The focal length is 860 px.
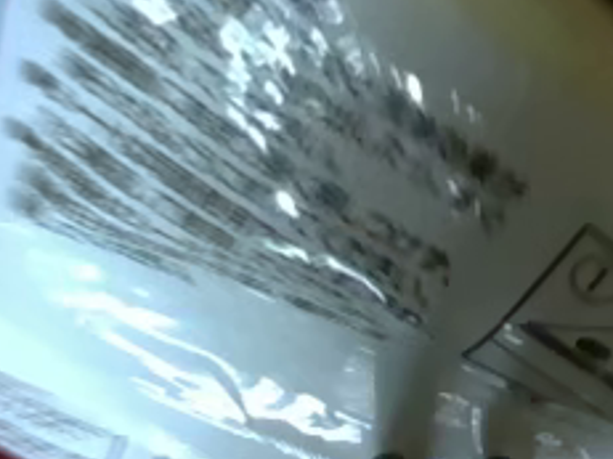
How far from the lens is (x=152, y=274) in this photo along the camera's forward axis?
129mm

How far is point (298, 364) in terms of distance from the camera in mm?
128

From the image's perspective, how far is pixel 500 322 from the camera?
0.354 feet

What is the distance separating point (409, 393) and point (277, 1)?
58 millimetres

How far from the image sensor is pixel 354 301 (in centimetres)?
11.6

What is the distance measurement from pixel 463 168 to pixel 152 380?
6.5 cm

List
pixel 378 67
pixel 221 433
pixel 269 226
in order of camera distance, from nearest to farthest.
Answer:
pixel 378 67
pixel 269 226
pixel 221 433

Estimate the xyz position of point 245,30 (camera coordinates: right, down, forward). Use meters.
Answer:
(-0.006, -0.022, 0.098)

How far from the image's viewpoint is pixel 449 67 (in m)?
0.09

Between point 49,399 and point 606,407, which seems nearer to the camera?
point 606,407

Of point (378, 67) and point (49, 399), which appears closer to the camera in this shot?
point (378, 67)

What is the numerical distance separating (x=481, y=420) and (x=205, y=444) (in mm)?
44

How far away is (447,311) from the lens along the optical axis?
0.11 metres

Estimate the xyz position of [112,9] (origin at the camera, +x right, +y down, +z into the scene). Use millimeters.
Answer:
(-22, -26, 104)

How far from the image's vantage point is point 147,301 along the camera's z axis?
0.433 ft

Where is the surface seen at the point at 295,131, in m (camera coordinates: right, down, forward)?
(-0.001, -0.012, 0.103)

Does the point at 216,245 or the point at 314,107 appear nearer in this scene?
the point at 314,107

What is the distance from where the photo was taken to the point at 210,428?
0.14 metres

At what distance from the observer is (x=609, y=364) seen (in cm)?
10.6

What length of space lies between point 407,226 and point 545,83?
1.00 inches

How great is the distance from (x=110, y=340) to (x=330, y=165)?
0.05 m

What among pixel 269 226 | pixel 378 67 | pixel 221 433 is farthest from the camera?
pixel 221 433
